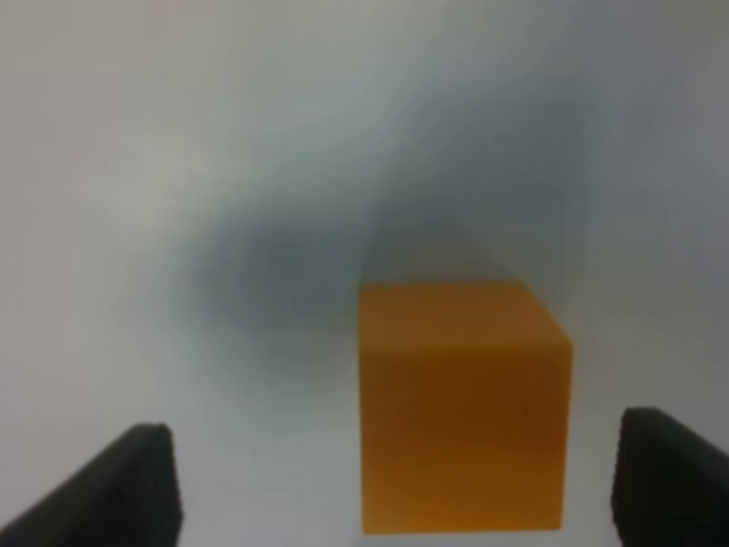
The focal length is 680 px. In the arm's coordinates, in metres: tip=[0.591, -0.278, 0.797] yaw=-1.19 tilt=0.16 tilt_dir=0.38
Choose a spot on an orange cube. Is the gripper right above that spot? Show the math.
Orange cube: pixel (461, 403)
Going straight down, the gripper lands at: (386, 427)
Error right in the image ≈ 0.014 m
Error up in the image ≈ 0.005 m
Image right, in the arm's axes = (cos(yaw), sin(yaw)) = (cos(-1.19), sin(-1.19)) = (0.372, -0.928)
Image up, in the arm's axes = (-sin(yaw), cos(yaw)) = (0.928, 0.372)
Move = error right · image right + error up · image up = 0.014 · (0.372, -0.928) + 0.005 · (0.928, 0.372) = (0.010, -0.011) m
Target = tip + move = (0.591, -0.278) + (0.010, -0.011) = (0.601, -0.289) m
Distance to move = √(0.010² + (-0.011)²) = 0.015 m
Lined up (within 0.02 m)? 0.015 < 0.02, so yes
